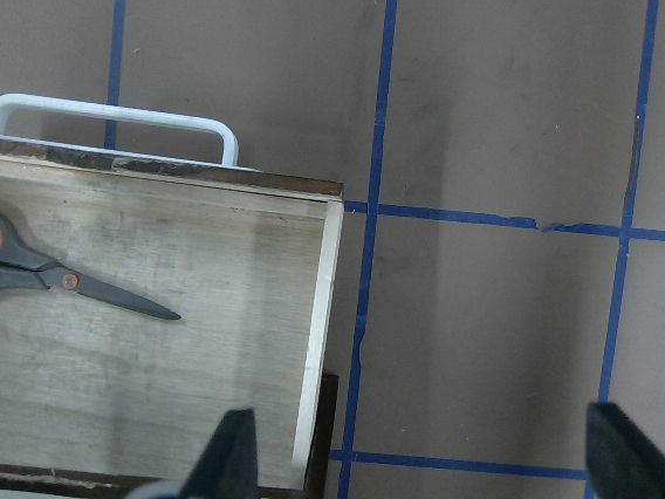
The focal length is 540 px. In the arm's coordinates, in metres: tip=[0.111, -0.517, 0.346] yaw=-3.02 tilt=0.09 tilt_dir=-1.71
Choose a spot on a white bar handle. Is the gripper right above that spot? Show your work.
White bar handle: pixel (12, 101)
Where the gripper would land: (384, 277)
Error right in the picture: about -0.245 m
Error up in the picture: about 0.139 m
Picture right, in the arm's axes = (cos(yaw), sin(yaw)) = (cos(-3.02), sin(-3.02)) = (-0.993, -0.121)
Picture up, in the arm's axes = (-sin(yaw), cos(yaw)) = (0.121, -0.993)
Move = error right * picture right + error up * picture up = -0.245 * (-0.993, -0.121) + 0.139 * (0.121, -0.993) = (0.260, -0.108) m
Target = tip + move = (0.111, -0.517) + (0.260, -0.108) = (0.371, -0.625) m
Length of the move = sqrt(0.260^2 + (-0.108)^2) = 0.282 m
Lined up (within 0.02 m)? 0.282 >= 0.02, so no
